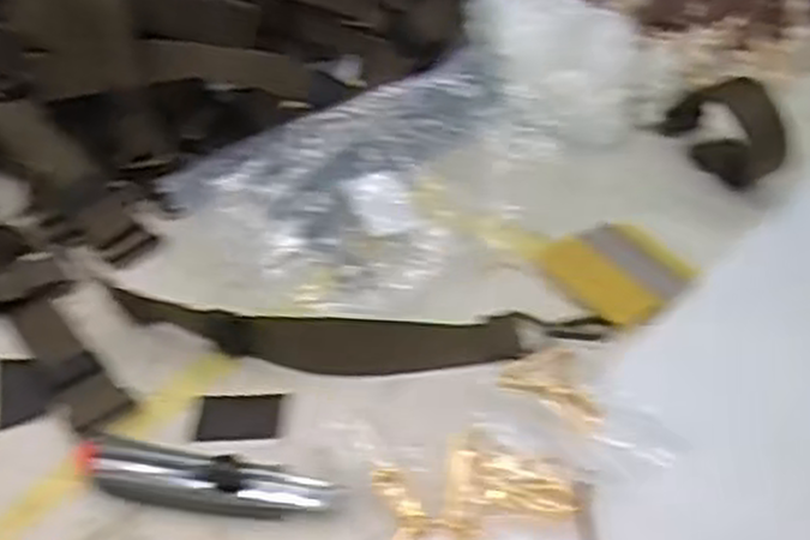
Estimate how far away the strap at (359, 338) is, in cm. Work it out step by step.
Edges: (117, 302), (611, 332)
Real size ≈ 30.5 cm
Size in the image = √((611 − 117)² + (332 − 302)²) = 495 px
Focal length ≈ 950 px
Depth = focal length × real size ÷ size in the image = 950 × 30.5 ÷ 495 = 58.5 cm
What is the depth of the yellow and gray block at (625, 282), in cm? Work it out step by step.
Edges: (552, 241), (655, 316)
Real size ≈ 8.6 cm
Size in the image = √((655 − 552)² + (316 − 241)²) = 127 px
Depth = focal length × real size ÷ size in the image = 950 × 8.6 ÷ 127 = 64.3 cm
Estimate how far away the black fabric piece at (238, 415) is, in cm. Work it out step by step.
Edges: (198, 419), (281, 417)
Real size ≈ 4.9 cm
Size in the image = √((281 − 198)² + (419 − 417)²) = 83 px
Depth = focal length × real size ÷ size in the image = 950 × 4.9 ÷ 83 = 56.1 cm
